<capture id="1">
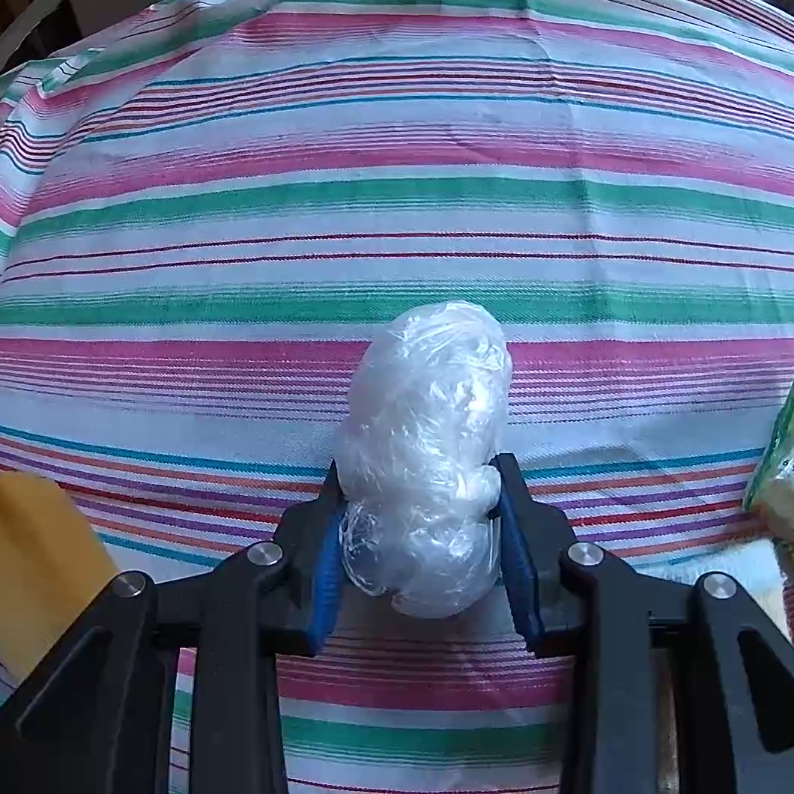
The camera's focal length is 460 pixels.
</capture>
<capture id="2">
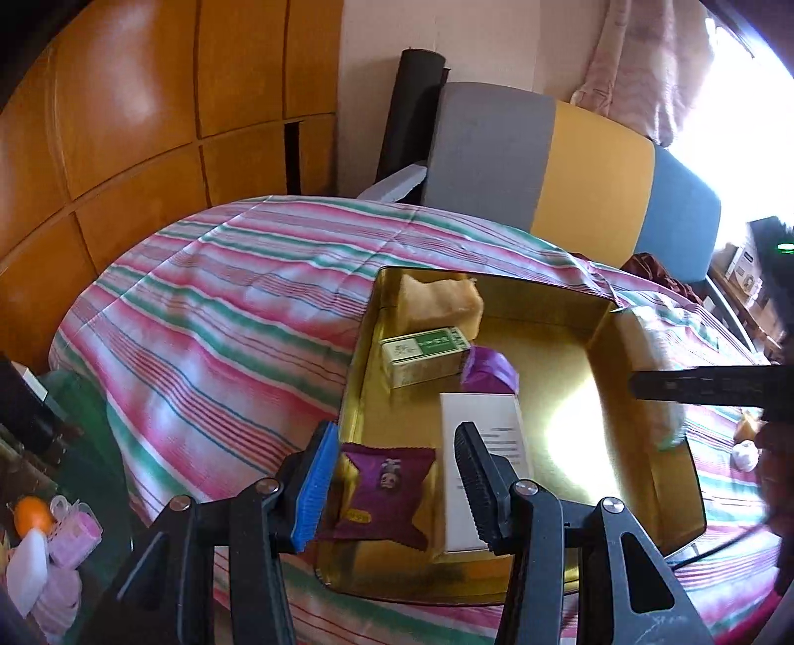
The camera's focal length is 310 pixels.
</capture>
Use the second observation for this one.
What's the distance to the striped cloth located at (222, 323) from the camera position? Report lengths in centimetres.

Looks like 29.2cm.

